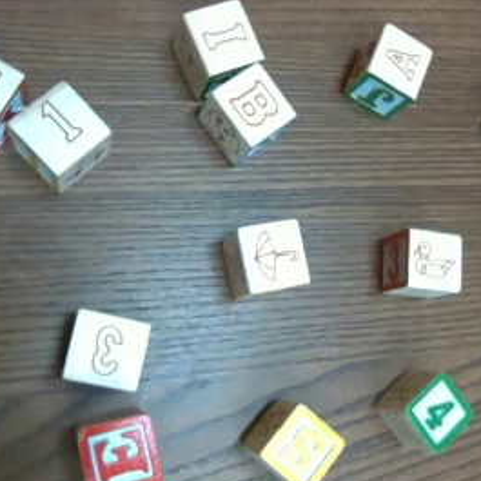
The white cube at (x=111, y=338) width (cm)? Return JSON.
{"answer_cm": 3.0}
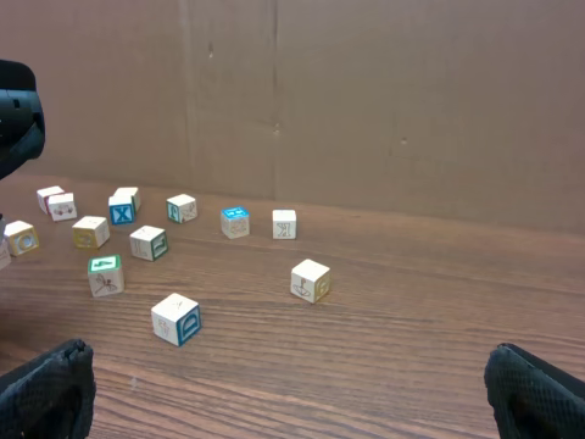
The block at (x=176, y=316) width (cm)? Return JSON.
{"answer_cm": 4.4}
